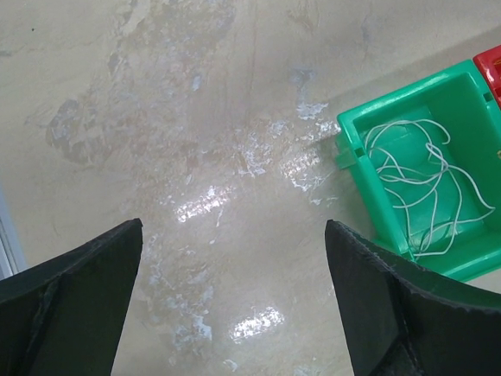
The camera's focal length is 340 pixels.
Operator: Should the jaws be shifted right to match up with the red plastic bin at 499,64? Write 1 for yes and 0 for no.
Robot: 1
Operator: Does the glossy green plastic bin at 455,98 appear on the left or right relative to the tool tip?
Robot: right
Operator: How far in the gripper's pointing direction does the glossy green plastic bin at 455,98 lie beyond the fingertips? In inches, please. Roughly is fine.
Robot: 6 inches
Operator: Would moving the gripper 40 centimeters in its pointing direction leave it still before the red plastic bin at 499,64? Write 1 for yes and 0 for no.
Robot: 0
